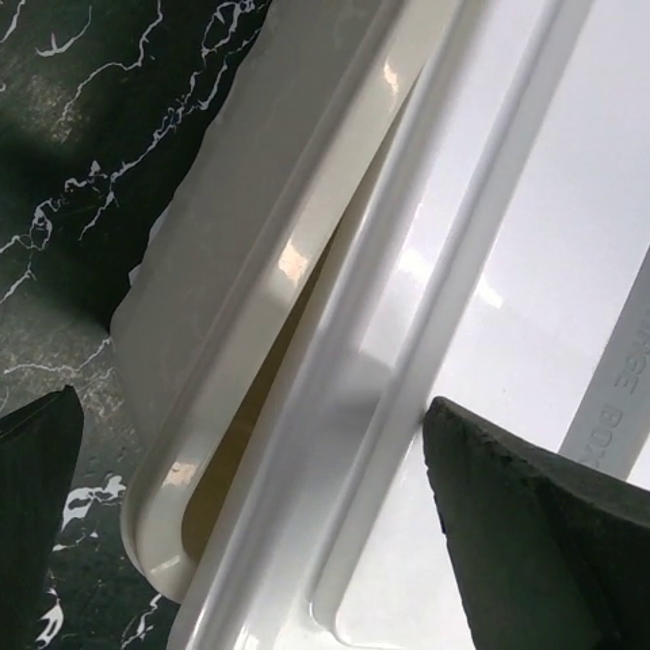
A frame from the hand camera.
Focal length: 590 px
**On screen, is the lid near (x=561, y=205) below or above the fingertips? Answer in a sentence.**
In the frame, the lid near (x=561, y=205) is above the fingertips.

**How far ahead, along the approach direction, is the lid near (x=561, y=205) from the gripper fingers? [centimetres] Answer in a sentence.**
For the fingertips to be even with the lid near (x=561, y=205), the arm must advance 4.4cm.

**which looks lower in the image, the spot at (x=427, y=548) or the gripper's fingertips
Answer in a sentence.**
In the image, the spot at (x=427, y=548) appears lower than the gripper's fingertips.

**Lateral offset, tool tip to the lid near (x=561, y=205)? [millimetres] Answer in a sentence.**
I need to move sideways to line up with the lid near (x=561, y=205), and the move is 84mm to the right.

